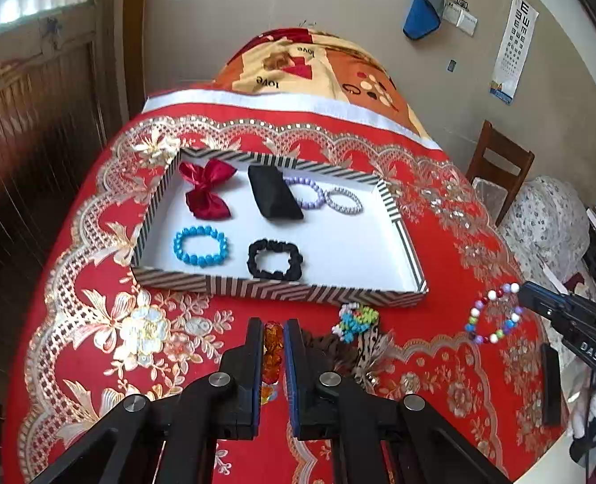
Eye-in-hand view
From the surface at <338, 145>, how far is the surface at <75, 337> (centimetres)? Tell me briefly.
The Euclidean distance from the surface at <338, 145> to the surface at <75, 337> measures 52.5 centimetres.
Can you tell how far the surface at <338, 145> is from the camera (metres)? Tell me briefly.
The depth of the surface at <338, 145> is 0.516 metres.
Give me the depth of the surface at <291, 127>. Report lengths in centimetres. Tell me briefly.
The surface at <291, 127> is at a depth of 49.7 centimetres.
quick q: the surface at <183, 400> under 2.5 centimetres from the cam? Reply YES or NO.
NO
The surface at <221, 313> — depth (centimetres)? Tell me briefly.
The surface at <221, 313> lies at roughly 26.3 centimetres from the camera.
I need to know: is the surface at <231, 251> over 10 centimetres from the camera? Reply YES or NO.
YES
